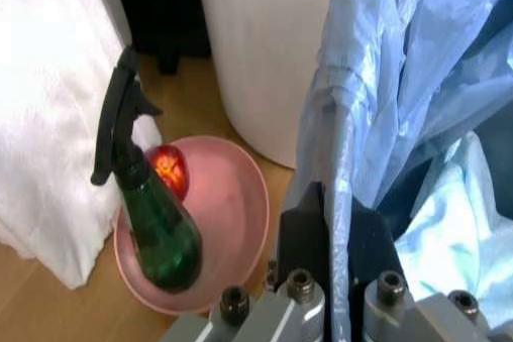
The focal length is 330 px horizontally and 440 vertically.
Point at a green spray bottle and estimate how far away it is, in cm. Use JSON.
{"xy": [166, 235], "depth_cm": 39.8}
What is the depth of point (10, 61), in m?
0.329
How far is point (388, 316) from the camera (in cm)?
8.8
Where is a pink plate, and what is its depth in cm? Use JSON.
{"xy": [226, 200], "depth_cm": 52.6}
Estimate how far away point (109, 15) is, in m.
0.387
